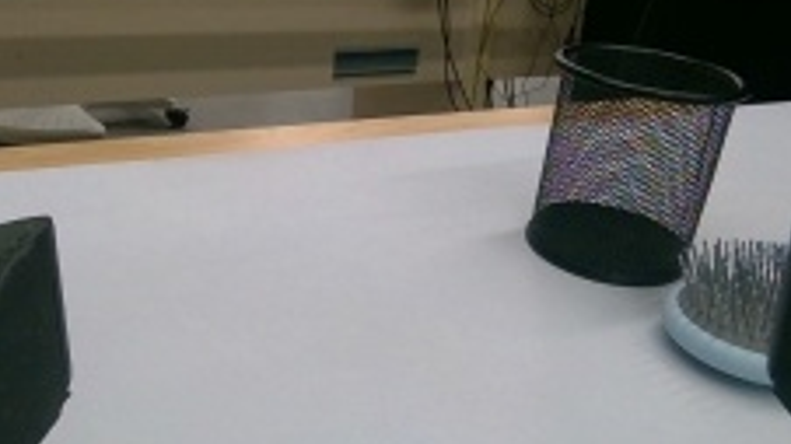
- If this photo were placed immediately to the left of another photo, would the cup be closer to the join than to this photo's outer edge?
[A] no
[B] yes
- B
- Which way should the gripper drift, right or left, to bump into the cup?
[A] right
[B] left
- A
